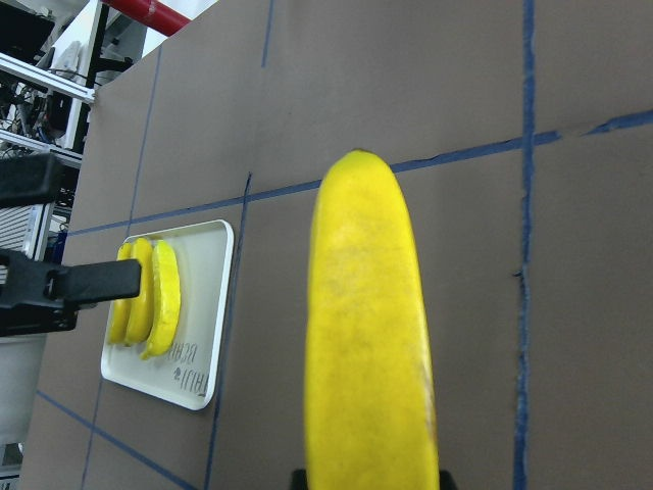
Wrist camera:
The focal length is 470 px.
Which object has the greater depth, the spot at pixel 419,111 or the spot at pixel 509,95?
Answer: The spot at pixel 419,111.
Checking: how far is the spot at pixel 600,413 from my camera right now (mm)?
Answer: 318 millimetres.
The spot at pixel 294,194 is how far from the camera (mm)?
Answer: 599 millimetres.
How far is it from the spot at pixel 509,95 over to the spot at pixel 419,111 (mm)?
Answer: 94 millimetres.
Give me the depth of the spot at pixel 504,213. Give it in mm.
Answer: 395 millimetres.
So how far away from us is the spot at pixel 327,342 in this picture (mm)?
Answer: 128 millimetres.
